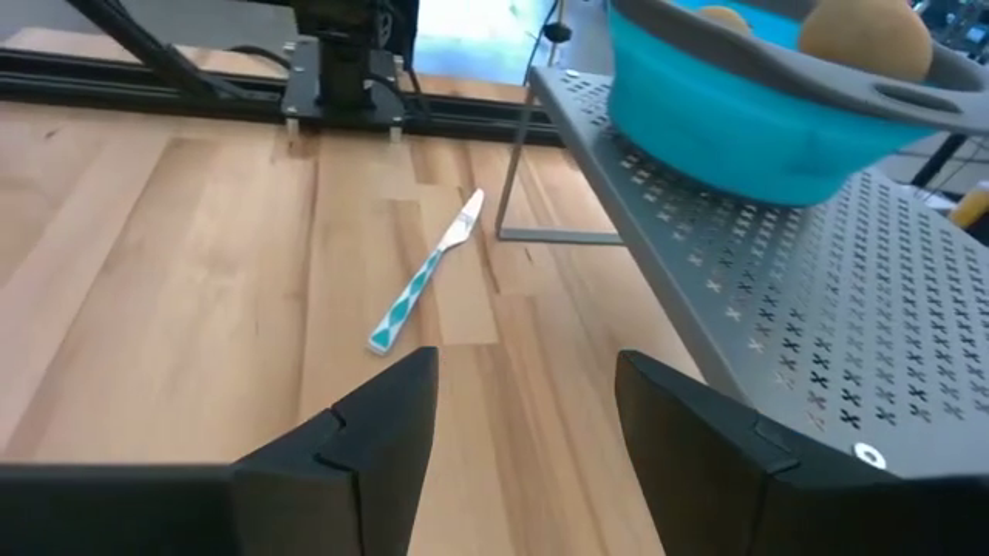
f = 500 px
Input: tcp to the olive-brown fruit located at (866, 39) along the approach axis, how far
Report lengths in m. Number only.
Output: 0.194
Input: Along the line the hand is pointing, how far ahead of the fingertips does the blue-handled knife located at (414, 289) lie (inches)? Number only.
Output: 10.2
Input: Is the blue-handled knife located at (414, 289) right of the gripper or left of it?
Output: left
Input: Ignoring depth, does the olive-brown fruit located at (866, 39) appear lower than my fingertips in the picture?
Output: no
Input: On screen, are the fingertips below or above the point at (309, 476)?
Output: above
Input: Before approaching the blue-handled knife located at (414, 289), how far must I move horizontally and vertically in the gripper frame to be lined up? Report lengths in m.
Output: left 0.069, down 0.084
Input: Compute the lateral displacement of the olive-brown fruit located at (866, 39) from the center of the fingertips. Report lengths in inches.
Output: right 7.3
